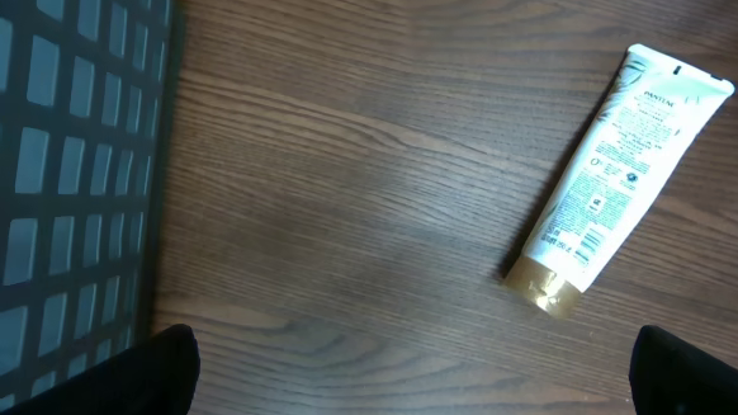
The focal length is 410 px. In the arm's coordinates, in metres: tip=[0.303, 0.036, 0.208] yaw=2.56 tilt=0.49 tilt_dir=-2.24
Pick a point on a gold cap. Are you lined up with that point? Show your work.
Gold cap: pixel (542, 286)
Going straight down, the gripper lands at: (391, 257)
Gap right in the image ≈ 0.098 m
Gap up in the image ≈ -0.013 m
Image right, in the arm's axes = (cos(yaw), sin(yaw)) = (cos(2.56), sin(2.56)) = (-0.836, 0.549)
Image up, in the arm's axes = (-sin(yaw), cos(yaw)) = (-0.549, -0.836)
Move = gap right × image right + gap up × image up = 0.098 × (-0.836, 0.549) + (-0.013) × (-0.549, -0.836) = (-0.075, 0.065) m
Goal = tip + move = (0.303, 0.036) + (-0.075, 0.065) = (0.228, 0.101) m
Distance to move = √((-0.075)² + 0.065²) = 0.099 m
Lined up (within 0.02 m)? 0.099 ≥ 0.02, so no
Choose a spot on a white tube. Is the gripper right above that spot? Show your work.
White tube: pixel (666, 98)
Going straight down, the gripper lands at: (391, 257)
Gap right in the image ≈ 0.192 m
Gap up in the image ≈ 0.116 m
Image right, in the arm's axes = (cos(yaw), sin(yaw)) = (cos(2.56), sin(2.56)) = (-0.836, 0.549)
Image up, in the arm's axes = (-sin(yaw), cos(yaw)) = (-0.549, -0.836)
Move = gap right × image right + gap up × image up = 0.192 × (-0.836, 0.549) + 0.116 × (-0.549, -0.836) = (-0.224, 0.008) m
Goal = tip + move = (0.303, 0.036) + (-0.224, 0.008) = (0.079, 0.044) m
Distance to move = √((-0.224)² + 0.008²) = 0.224 m
Lined up (within 0.02 m)? 0.224 ≥ 0.02, so no
